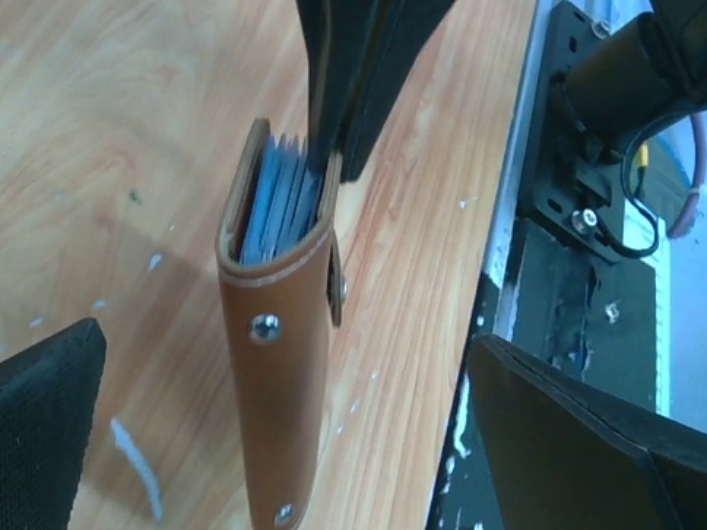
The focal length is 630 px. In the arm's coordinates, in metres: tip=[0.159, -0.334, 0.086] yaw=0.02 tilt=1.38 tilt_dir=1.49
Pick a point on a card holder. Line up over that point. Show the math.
Card holder: at (281, 291)
Going straight down, the gripper lands at: (287, 343)
Offset right in the picture ≈ -0.013 m
Offset up in the picture ≈ 0.000 m
Picture right, in the arm's axes = (cos(yaw), sin(yaw)) = (cos(0.02), sin(0.02)) = (1.000, 0.020)
Picture up, in the arm's axes = (-sin(yaw), cos(yaw)) = (-0.020, 1.000)
Move = offset right * picture right + offset up * picture up = -0.013 * (1.000, 0.020) + 0.000 * (-0.020, 1.000) = (-0.013, 0.000) m
Goal = tip + move = (0.159, -0.334) + (-0.013, 0.000) = (0.146, -0.334) m
Length of the move = sqrt((-0.013)^2 + 0.000^2) = 0.013 m
Already lined up (within 0.02 m)? 0.013 < 0.02, so yes
